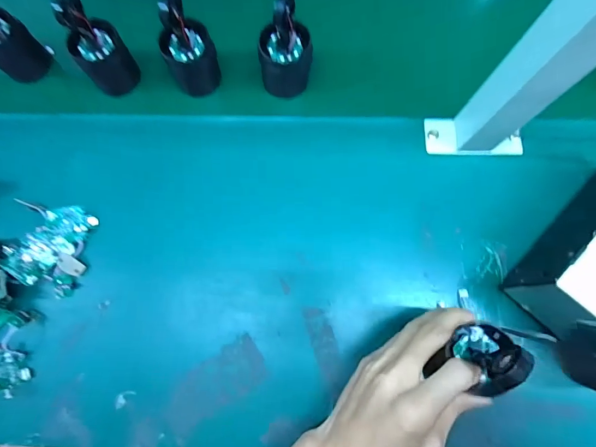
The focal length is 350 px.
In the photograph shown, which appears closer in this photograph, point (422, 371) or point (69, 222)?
point (422, 371)

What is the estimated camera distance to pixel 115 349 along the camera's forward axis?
33.7cm

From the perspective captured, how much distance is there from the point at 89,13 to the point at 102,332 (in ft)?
3.900

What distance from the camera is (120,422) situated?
1.054 ft

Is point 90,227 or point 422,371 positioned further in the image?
point 90,227

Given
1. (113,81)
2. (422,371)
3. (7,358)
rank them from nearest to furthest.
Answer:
(422,371) < (7,358) < (113,81)

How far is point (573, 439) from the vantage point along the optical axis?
0.327 m

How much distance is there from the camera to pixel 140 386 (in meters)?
0.327

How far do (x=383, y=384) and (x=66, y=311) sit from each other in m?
0.311

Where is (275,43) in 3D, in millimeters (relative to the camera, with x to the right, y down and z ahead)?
(-24, -189, 363)

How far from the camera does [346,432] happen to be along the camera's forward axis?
26.0 cm

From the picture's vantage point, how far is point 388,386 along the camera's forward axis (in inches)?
9.79

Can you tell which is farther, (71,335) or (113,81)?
(113,81)

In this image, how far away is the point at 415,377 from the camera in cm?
25.2

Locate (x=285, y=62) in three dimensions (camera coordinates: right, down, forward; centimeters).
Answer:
(-1.4, -16.7, 36.1)

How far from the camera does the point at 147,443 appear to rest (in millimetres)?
313

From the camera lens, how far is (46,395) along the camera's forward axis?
329 millimetres

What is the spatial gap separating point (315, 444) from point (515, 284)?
0.229 m

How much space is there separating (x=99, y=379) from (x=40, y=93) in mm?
378

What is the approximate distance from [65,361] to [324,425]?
0.259 metres

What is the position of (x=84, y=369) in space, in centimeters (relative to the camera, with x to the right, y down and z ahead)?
(-21.3, 14.6, 33.7)

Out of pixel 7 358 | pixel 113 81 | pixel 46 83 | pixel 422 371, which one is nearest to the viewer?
pixel 422 371

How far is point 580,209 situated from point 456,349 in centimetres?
21.1
